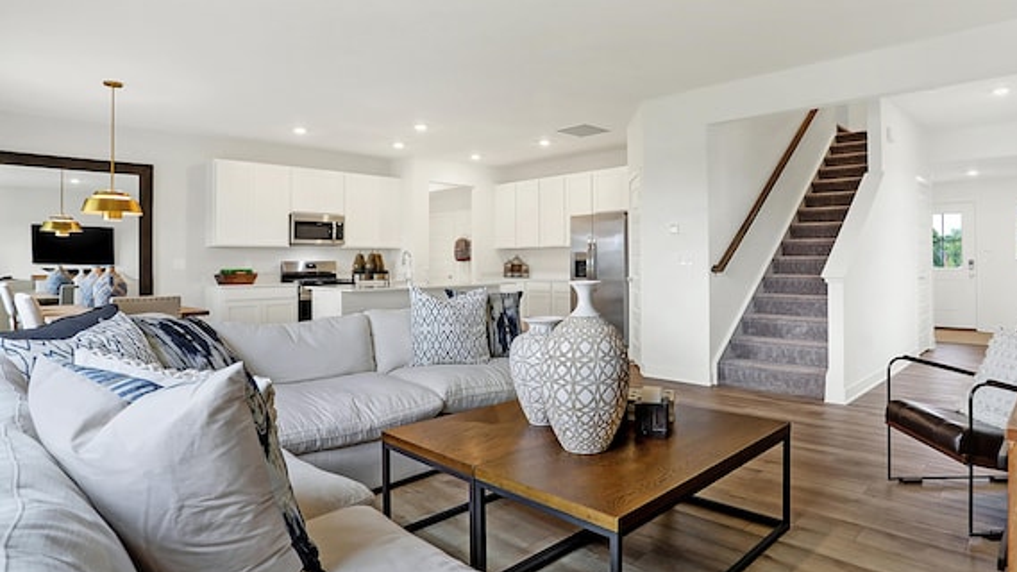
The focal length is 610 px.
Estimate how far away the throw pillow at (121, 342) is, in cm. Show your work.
Edge pixels: (73, 351), (160, 364)
Actual span ≈ 30.5 cm
Apparent span = √((160 − 73)² + (364 − 351)²) = 88 px
Distance = focal length × actual span / apparent span = 610 × 30.5 / 88 = 211.4 cm
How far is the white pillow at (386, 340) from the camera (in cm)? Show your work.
Edge pixels: (377, 309), (389, 372)
Actual span ≈ 37.5 cm
Apparent span = √((389 − 377)² + (372 − 309)²) = 64 px
Distance = focal length × actual span / apparent span = 610 × 37.5 / 64 = 357.4 cm
